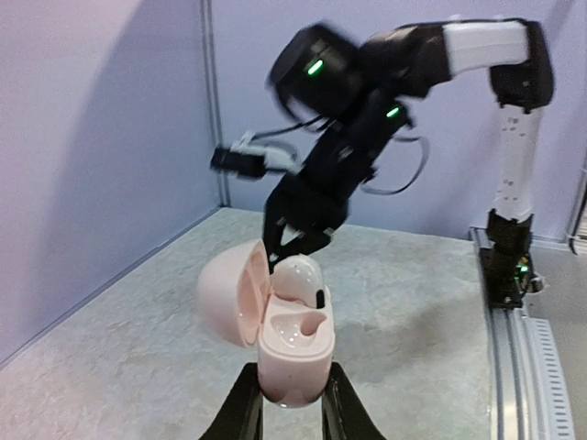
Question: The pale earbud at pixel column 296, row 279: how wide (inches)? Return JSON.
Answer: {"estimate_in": 0.6}

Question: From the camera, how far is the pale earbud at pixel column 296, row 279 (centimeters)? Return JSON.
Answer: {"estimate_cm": 9.5}

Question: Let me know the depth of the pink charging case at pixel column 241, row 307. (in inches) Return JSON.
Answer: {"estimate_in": 3.1}

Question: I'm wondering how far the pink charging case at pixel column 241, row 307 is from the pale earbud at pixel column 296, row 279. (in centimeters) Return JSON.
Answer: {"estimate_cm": 2.3}

